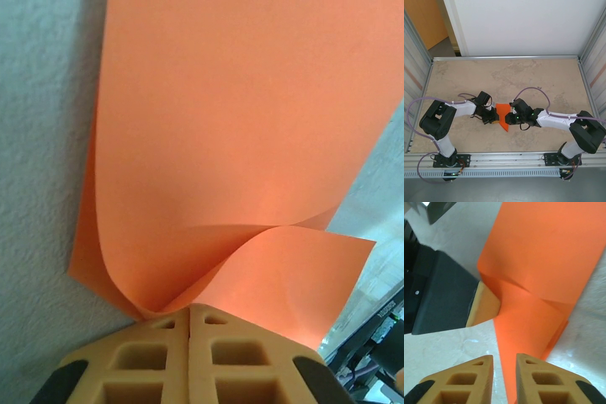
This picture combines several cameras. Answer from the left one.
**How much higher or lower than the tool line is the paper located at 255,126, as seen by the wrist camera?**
up: 5.5 cm

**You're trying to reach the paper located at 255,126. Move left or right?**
right

